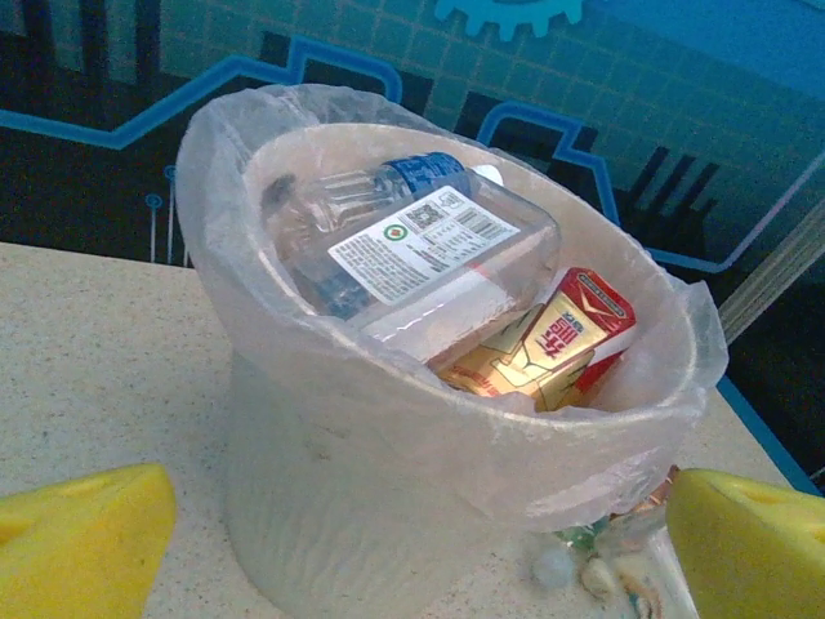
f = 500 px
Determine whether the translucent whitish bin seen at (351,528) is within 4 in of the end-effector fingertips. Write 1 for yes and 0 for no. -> 0
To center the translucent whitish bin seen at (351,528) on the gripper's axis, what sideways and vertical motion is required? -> left: 1.4 in / down: 6.1 in
